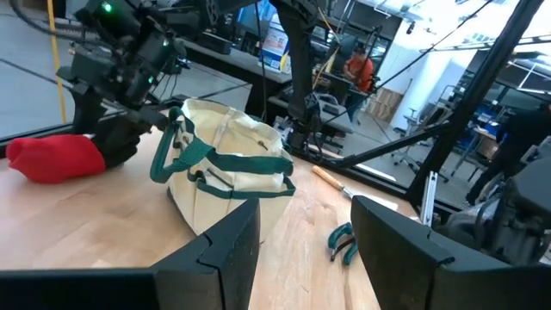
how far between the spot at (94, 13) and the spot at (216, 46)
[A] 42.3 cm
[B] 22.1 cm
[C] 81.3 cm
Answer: [C]
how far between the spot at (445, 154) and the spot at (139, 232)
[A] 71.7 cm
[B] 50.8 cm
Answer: [A]
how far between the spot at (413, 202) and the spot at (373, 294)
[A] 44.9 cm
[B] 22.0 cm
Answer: [A]
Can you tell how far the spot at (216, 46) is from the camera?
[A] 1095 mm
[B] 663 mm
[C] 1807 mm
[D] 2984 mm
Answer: [A]
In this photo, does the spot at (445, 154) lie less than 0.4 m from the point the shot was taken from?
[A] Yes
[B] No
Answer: [B]
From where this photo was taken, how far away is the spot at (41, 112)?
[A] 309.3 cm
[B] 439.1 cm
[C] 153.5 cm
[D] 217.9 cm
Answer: [D]
